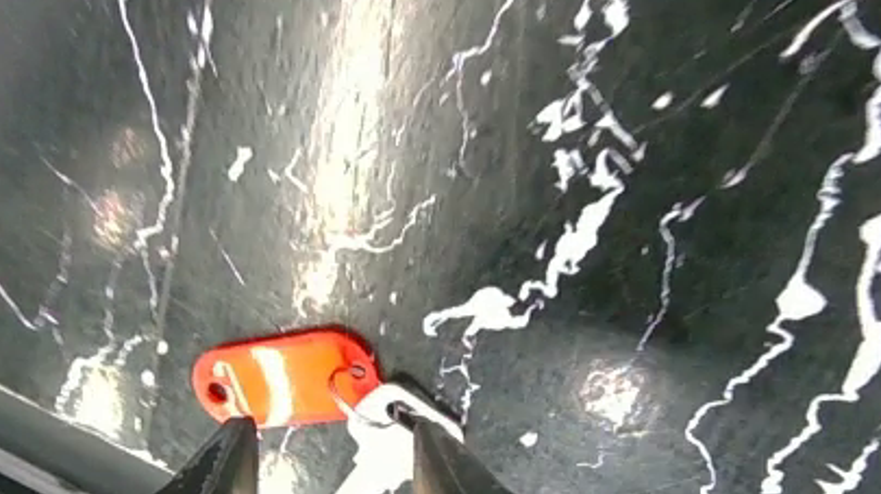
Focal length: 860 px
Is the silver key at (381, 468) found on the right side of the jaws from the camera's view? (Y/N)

Y

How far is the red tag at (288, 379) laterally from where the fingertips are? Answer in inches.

About 0.4 inches left.

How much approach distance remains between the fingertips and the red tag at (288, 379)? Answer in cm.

3.7 centimetres along the approach axis.

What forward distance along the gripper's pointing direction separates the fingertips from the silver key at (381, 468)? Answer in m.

0.022 metres or so.

